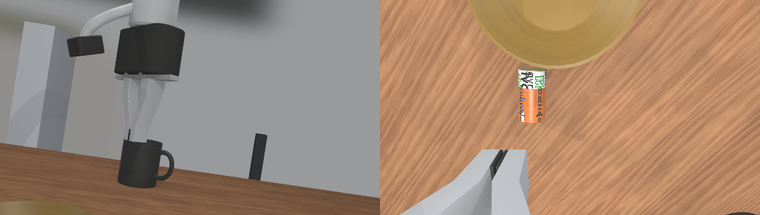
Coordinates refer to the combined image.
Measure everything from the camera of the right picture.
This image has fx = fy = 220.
the battery at 531,94 / the point at 544,134 distance - 0.058 metres
the battery at 531,94 distance from lens - 0.205 metres
the point at 635,26 camera depth - 0.206 metres
